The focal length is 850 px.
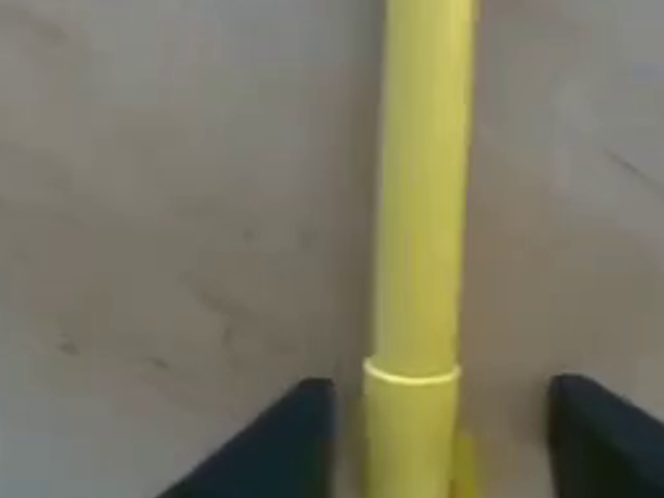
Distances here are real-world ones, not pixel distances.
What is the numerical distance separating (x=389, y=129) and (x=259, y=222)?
0.017 metres

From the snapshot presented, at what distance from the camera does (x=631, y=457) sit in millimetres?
79

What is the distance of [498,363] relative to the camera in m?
0.093

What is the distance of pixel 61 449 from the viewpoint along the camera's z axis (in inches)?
3.93

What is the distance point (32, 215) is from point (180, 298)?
1.8cm

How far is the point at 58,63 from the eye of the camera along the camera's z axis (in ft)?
0.284

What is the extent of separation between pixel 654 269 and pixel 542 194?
1.5 cm

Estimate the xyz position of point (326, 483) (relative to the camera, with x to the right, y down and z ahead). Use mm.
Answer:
(0, 26, 93)

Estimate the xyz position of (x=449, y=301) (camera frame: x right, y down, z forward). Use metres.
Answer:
(0.012, 0.006, 0.089)

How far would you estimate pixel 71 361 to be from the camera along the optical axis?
0.317 feet

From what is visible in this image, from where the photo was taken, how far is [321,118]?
86mm

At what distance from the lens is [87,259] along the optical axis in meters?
0.093

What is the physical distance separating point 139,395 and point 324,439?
0.077 ft

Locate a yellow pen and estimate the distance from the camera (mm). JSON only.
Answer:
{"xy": [430, 100], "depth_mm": 83}

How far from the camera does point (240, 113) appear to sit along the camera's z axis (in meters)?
0.086
